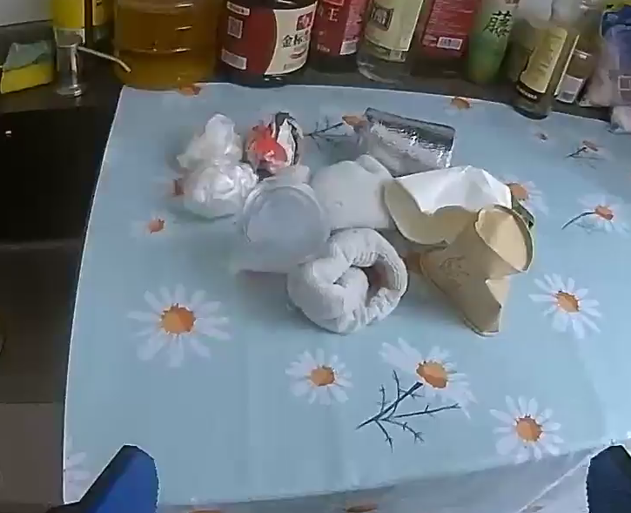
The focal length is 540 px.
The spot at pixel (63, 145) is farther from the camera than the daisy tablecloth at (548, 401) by 18 cm.
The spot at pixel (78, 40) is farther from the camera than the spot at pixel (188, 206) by 9 cm.
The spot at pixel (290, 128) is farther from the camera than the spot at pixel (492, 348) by 8 cm.
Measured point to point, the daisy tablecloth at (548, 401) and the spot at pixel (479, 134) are 32 cm apart.
